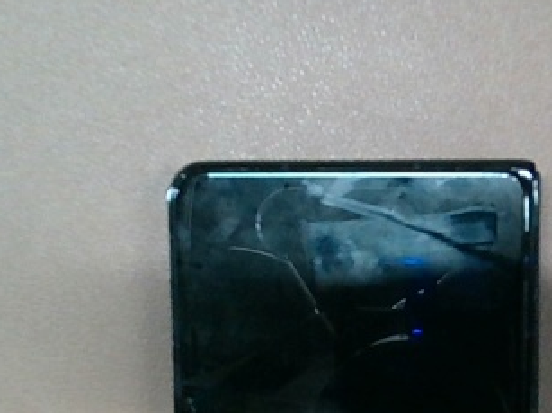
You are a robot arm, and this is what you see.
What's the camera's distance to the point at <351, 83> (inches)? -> 6 in
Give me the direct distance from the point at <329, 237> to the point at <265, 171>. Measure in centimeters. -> 2 cm
